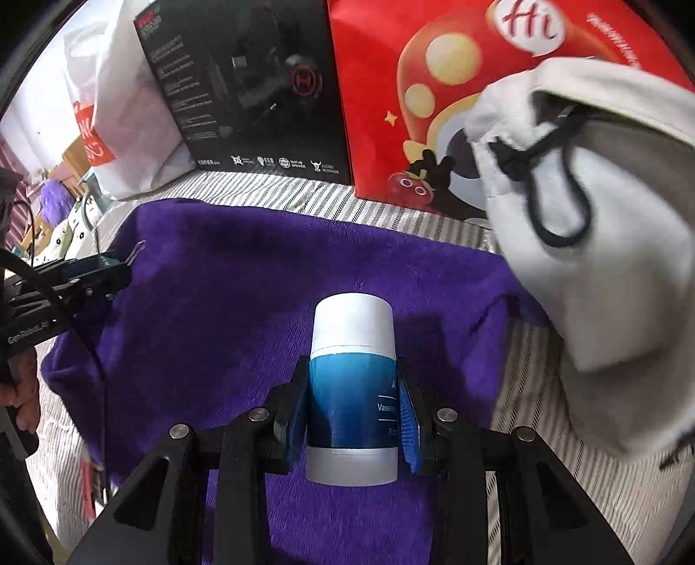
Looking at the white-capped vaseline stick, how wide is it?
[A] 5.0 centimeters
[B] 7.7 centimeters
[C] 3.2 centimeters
[C] 3.2 centimeters
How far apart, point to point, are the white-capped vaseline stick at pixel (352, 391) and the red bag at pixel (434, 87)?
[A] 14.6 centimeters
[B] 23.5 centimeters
[A] 14.6 centimeters
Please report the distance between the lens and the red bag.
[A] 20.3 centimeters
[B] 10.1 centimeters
[B] 10.1 centimeters
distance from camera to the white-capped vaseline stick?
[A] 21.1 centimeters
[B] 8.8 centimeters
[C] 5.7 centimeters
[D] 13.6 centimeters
[B] 8.8 centimeters
